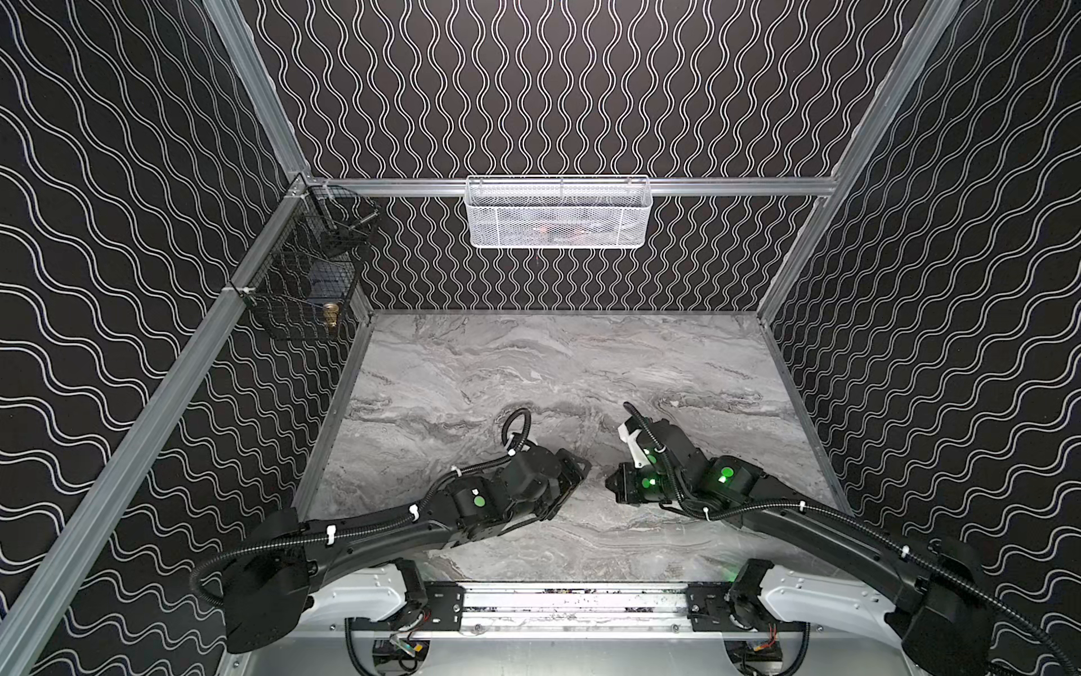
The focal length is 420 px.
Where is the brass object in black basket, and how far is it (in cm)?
(328, 312), 82.8 cm
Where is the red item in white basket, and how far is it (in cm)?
(544, 229), 97.3 cm
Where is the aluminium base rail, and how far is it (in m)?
(519, 609), 0.768 m
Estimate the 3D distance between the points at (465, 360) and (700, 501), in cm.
71.7
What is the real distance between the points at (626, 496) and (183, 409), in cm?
66.8
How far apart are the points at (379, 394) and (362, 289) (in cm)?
33.8
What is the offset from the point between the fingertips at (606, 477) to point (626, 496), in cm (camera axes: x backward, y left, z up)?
11.0, -1.7, 0.2
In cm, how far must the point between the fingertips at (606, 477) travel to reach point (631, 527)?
14.7
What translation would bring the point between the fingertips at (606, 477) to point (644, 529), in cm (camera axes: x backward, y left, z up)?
-6.0, -8.6, -12.2
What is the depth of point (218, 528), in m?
0.707
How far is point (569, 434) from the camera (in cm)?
97.7
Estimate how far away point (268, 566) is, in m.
0.462
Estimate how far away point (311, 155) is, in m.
0.913
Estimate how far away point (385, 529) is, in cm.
48.6
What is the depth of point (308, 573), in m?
0.421
